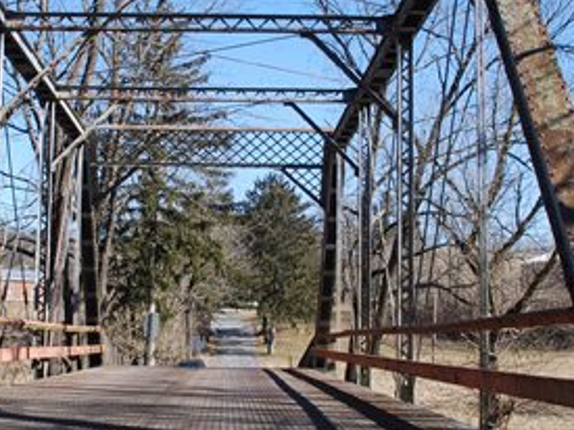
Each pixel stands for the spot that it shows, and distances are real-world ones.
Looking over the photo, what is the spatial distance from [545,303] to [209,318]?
42395 millimetres

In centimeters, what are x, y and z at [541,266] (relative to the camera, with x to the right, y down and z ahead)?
(446, 90, 1808)

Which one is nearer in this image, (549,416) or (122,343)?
(549,416)

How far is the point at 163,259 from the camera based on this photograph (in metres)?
34.6

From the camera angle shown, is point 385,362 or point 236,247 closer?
point 385,362

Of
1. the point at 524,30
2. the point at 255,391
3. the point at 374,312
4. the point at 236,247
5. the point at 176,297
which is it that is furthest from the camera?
the point at 236,247

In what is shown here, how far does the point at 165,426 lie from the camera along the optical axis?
6437mm

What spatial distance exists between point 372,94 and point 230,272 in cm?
3161

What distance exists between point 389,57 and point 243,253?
47.8m

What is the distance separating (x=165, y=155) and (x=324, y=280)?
25.7 ft

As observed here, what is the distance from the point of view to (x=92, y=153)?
18.5 meters

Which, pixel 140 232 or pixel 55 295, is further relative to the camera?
pixel 140 232

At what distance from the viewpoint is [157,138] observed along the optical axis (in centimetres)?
2586

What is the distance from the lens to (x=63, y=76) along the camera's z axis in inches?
780

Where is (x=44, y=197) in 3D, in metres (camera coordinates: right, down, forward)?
(-3.55, -0.26, 14.48)

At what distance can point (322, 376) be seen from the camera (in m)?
16.9

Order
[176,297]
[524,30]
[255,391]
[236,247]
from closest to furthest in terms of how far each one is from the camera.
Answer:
[524,30]
[255,391]
[176,297]
[236,247]

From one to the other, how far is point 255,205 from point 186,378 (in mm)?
48938

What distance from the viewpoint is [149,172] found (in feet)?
110

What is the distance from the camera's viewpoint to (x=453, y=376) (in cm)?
696

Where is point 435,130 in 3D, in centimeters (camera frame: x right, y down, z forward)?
(235, -135, 1629)

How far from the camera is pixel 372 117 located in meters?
15.1

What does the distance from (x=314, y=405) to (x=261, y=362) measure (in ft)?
143
